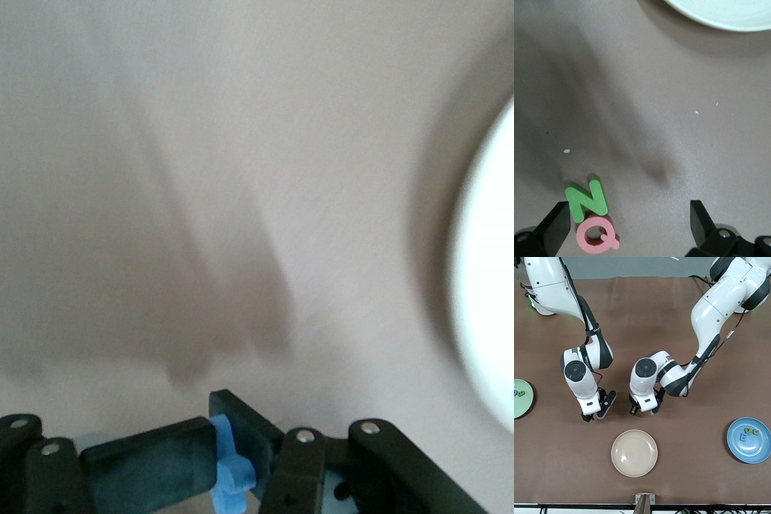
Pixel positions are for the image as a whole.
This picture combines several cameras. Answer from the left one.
(1) Check which of the blue letter at (232, 480) and point (2, 69) is farther from the camera.
Solution: Point (2, 69) is further away.
(2) Check which of point (494, 167) and point (325, 473) is farther from the camera.
Solution: Point (494, 167) is further away.
(3) Check which of point (194, 381) and point (105, 102) is farther from the camera.
Solution: Point (194, 381) is further away.
